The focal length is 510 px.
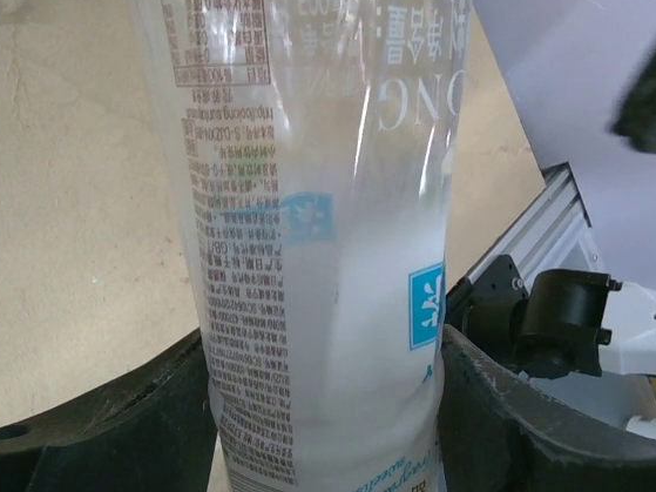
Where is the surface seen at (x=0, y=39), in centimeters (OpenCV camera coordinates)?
(-19.2, -12.1, 30.7)

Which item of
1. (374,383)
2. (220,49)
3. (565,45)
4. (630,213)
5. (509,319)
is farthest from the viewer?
(630,213)

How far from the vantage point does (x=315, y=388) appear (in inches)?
3.70

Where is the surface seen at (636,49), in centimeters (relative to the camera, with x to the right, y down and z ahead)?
(35.1, -22.3, 55.4)

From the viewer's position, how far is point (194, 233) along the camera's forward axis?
0.295ft

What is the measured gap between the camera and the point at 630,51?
0.559 metres

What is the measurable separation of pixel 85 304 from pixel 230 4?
28.9 cm

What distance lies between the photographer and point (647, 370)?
373 mm

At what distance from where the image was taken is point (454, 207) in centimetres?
53.5

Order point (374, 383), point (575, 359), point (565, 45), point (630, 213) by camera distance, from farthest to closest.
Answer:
point (630, 213) > point (565, 45) > point (575, 359) > point (374, 383)

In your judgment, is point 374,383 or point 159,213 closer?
point 374,383

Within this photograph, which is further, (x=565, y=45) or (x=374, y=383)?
(x=565, y=45)

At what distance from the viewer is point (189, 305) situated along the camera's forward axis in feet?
1.167

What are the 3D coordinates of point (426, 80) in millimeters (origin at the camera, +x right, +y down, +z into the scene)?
(17, -28, 85)

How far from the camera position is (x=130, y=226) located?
338mm

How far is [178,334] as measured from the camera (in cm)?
34.9

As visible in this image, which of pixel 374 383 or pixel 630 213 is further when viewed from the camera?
pixel 630 213

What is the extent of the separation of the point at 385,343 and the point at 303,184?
3.4cm

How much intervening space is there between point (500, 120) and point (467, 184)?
113mm

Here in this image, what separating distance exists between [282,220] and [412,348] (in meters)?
0.037

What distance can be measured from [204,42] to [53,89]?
297 mm

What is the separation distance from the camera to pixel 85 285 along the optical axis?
0.319 metres
